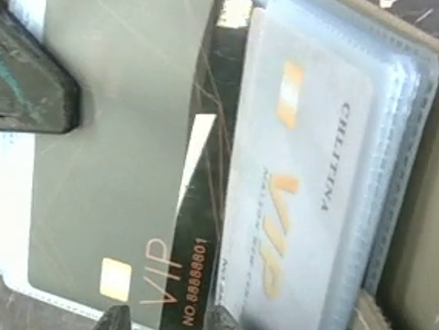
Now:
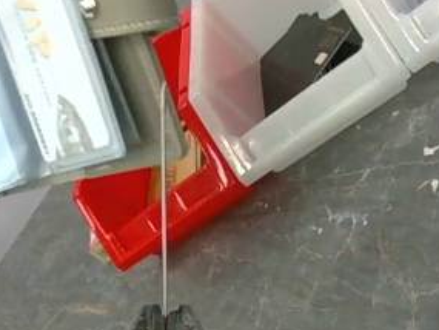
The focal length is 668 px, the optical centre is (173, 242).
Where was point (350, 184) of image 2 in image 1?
hidden
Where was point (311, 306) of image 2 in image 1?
hidden
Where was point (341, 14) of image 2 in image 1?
out of view
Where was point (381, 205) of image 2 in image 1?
hidden
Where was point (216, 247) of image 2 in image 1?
hidden
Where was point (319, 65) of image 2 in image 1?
out of view
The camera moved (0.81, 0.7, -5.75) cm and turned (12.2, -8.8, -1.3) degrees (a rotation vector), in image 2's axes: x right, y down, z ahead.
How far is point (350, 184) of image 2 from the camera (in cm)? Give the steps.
In image 1: hidden, so can't triangulate
Depth by eye ≈ 39.4 cm
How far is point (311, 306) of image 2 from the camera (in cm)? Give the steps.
In image 1: hidden, so can't triangulate
Depth by eye ≈ 36.6 cm
